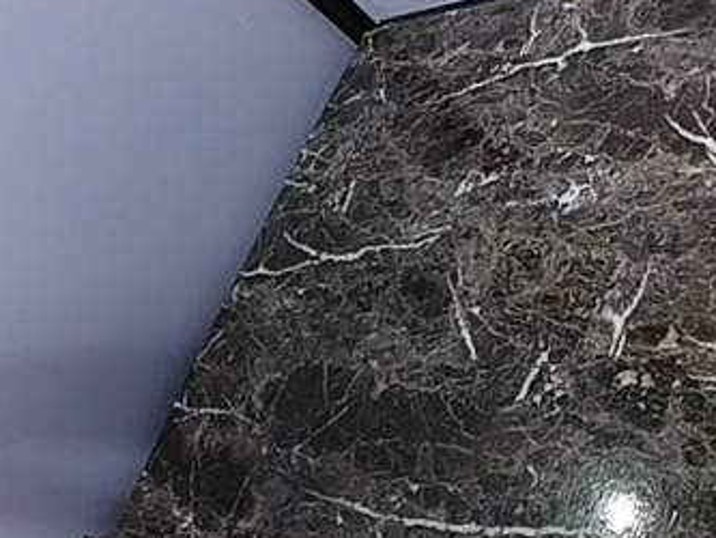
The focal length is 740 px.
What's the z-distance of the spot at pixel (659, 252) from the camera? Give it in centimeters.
45.9 centimeters

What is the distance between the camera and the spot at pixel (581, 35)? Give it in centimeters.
61.8 centimeters

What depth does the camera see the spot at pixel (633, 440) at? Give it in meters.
0.409 meters

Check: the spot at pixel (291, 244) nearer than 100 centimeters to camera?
Yes

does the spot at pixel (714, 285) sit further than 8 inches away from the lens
Yes

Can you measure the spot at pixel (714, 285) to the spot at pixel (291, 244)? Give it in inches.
18.1 inches

